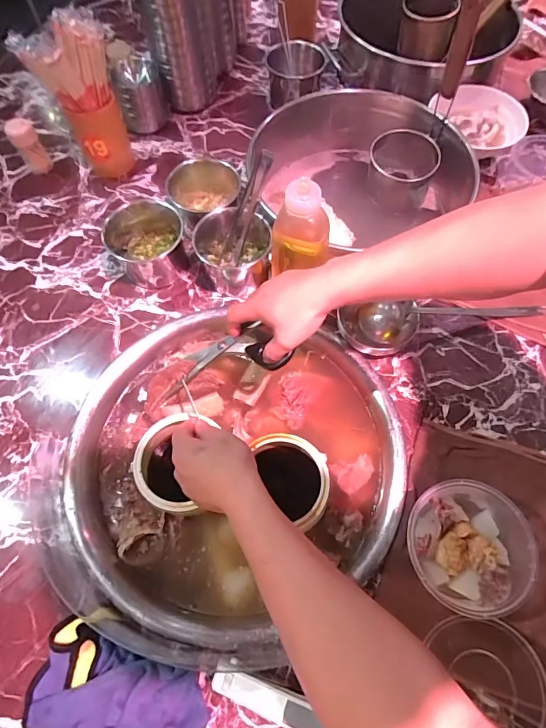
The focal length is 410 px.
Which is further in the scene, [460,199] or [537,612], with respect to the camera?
[460,199]

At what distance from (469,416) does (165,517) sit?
0.433 m

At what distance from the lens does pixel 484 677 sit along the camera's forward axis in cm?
42.7

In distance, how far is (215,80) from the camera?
88.5 cm

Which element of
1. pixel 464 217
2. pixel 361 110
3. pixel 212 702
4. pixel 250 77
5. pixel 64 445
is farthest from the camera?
pixel 250 77

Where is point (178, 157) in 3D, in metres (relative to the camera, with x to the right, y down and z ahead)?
(-0.185, -0.404, 0.815)

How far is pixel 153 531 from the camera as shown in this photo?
516 mm

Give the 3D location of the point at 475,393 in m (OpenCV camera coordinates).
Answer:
(0.290, 0.043, 0.578)

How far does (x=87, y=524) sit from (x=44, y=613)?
99 millimetres

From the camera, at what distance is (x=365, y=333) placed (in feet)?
1.921

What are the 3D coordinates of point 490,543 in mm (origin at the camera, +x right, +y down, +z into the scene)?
(248, 205, 456)

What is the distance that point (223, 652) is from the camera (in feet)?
1.446

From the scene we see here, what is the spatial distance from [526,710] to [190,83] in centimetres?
108.3

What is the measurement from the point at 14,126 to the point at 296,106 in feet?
1.618

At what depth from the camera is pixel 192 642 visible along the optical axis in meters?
0.444

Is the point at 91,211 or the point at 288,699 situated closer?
the point at 288,699

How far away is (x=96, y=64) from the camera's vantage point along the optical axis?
64.0 centimetres

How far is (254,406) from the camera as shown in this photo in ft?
1.961

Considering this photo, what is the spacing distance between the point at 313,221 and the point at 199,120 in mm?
526

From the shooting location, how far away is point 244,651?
44.3cm

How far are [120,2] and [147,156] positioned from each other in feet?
1.862

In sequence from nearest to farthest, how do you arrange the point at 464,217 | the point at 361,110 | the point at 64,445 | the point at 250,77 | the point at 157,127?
the point at 464,217
the point at 64,445
the point at 361,110
the point at 157,127
the point at 250,77

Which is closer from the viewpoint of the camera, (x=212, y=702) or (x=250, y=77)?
(x=212, y=702)
